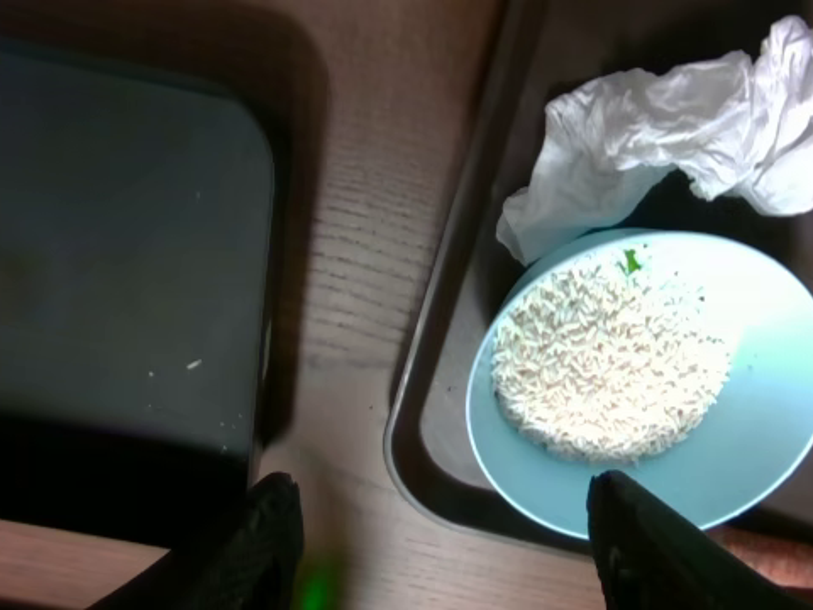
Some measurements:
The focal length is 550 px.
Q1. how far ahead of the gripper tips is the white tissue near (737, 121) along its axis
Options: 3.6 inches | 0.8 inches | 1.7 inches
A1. 3.6 inches

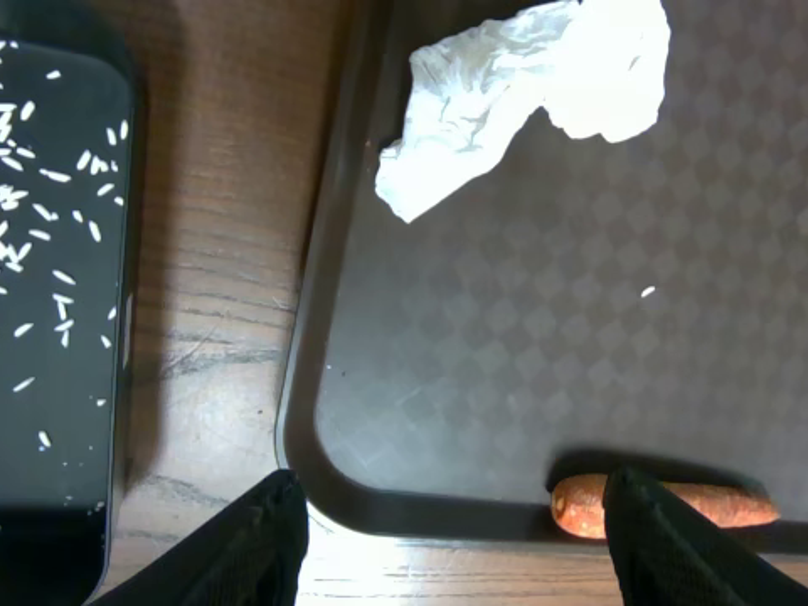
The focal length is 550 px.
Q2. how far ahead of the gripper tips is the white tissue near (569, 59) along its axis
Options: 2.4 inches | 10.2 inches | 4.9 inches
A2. 4.9 inches

